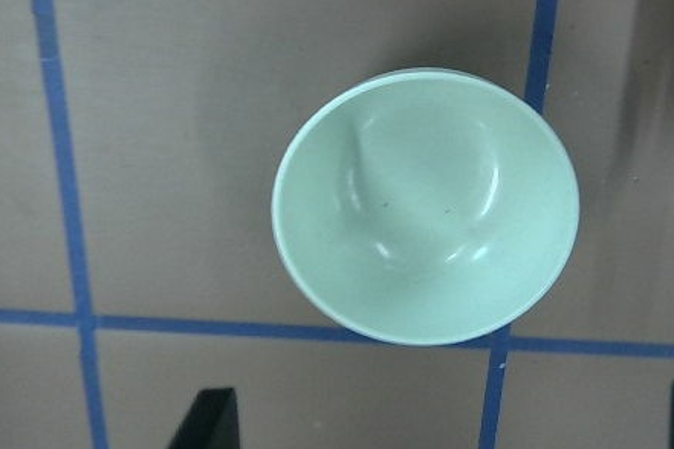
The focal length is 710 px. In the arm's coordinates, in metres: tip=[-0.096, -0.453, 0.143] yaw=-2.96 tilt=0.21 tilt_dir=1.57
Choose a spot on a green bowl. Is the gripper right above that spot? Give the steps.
Green bowl: at (427, 188)
Spot straight below the gripper: (439, 163)
Gap right in the picture: about -0.005 m
Gap up in the picture: about -0.013 m
Picture right, in the arm's axes = (cos(yaw), sin(yaw)) = (cos(-2.96), sin(-2.96)) = (-0.984, -0.181)
Picture up, in the arm's axes = (-sin(yaw), cos(yaw)) = (0.181, -0.984)
Move = gap right * picture right + gap up * picture up = -0.005 * (-0.984, -0.181) + (-0.013) * (0.181, -0.984) = (0.003, 0.014) m
Goal = tip + move = (-0.096, -0.453) + (0.003, 0.014) = (-0.093, -0.439) m
Length of the move = sqrt(0.003^2 + 0.014^2) = 0.014 m
Lined up (within 0.02 m)? 0.014 < 0.02, so yes
